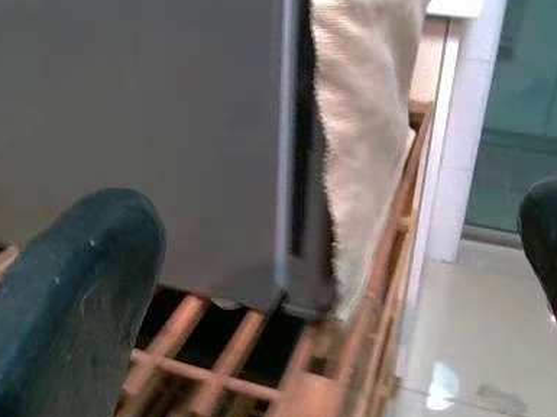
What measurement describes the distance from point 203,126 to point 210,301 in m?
0.138

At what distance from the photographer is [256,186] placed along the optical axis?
1.158 feet

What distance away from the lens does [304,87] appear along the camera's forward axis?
322 mm

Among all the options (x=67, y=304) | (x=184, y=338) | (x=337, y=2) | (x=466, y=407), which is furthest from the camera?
(x=466, y=407)

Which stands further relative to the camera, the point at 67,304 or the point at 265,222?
the point at 265,222

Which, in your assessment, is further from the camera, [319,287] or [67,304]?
[319,287]

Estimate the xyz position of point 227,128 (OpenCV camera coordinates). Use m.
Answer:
(-0.029, -0.047, 0.340)

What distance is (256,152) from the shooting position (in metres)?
0.341

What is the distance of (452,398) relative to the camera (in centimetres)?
112.7

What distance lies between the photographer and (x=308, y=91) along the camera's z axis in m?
0.322

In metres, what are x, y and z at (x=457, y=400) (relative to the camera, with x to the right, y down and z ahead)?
(0.336, 0.356, 1.124)

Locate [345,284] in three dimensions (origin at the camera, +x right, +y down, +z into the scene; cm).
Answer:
(4.3, 4.8, 38.0)

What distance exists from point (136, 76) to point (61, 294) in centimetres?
29.7

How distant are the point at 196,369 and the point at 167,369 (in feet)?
0.063

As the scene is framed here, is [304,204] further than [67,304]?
Yes

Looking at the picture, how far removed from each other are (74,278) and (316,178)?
28.2cm

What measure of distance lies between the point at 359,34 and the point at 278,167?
0.088 meters

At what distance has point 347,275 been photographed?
0.378 m

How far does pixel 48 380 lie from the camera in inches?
2.50

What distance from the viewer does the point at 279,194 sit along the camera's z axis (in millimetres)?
350

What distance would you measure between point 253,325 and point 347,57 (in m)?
0.190

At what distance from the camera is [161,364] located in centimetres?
38.1

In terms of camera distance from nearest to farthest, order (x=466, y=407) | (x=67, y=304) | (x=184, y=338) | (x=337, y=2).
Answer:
(x=67, y=304)
(x=337, y=2)
(x=184, y=338)
(x=466, y=407)
